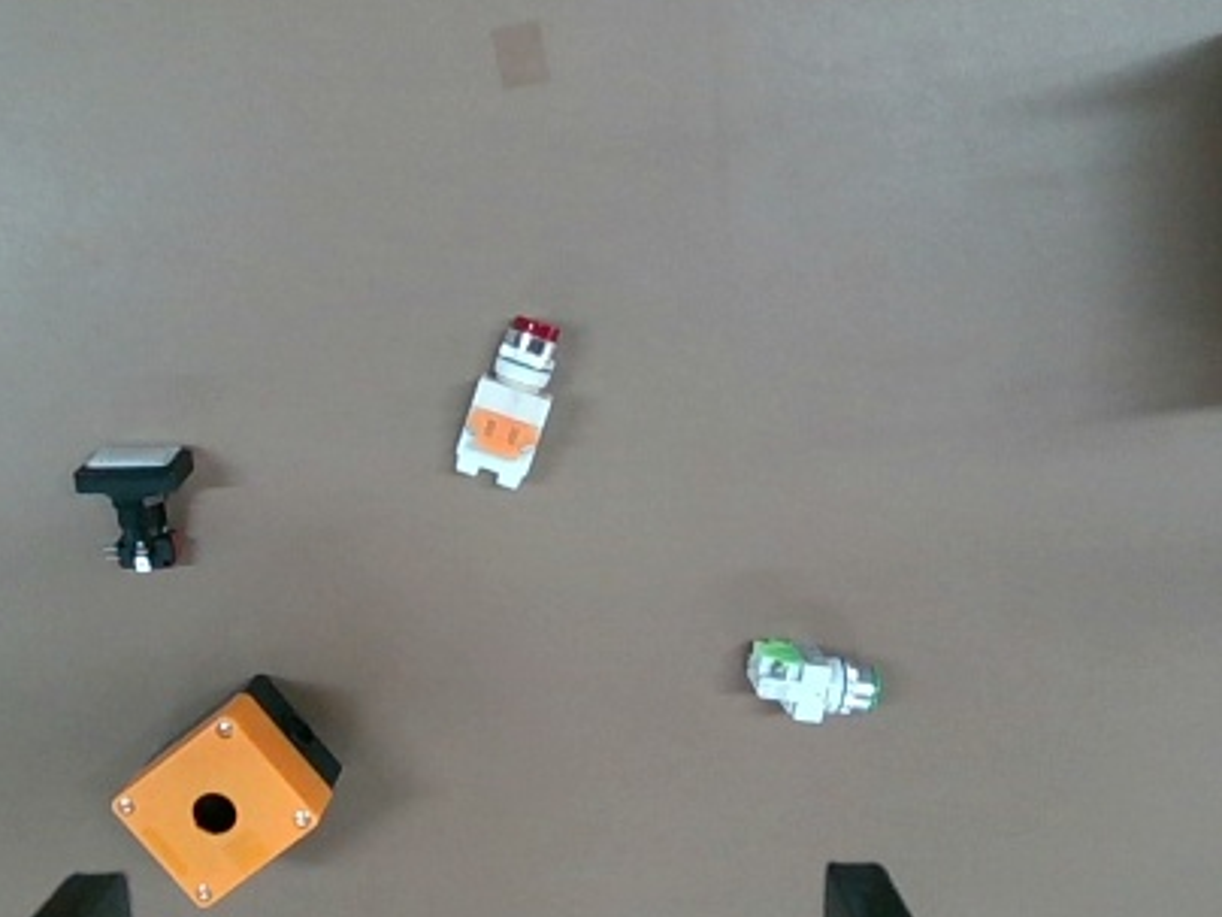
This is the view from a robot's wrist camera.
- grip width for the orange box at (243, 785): 9.5 centimetres
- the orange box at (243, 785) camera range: 56.6 centimetres
